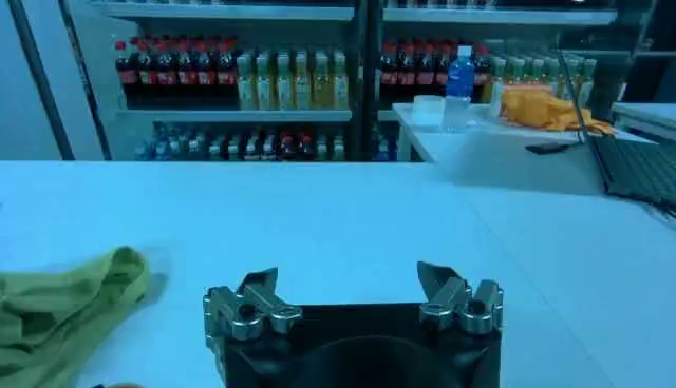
1. Estimate depth: the spot at pixel [337, 60].
[a] 4407 millimetres
[b] 2300 millimetres
[c] 626 millimetres
[d] 1200 millimetres
[d]
2. Let me know the depth of the spot at pixel [524, 91].
[a] 956 millimetres
[b] 494 millimetres
[a]
3. Give me the direct distance from the spot at pixel [337, 60] to the spot at pixel [226, 68].
[a] 671 millimetres
[b] 221 millimetres
[c] 126 millimetres
[d] 385 millimetres
[d]
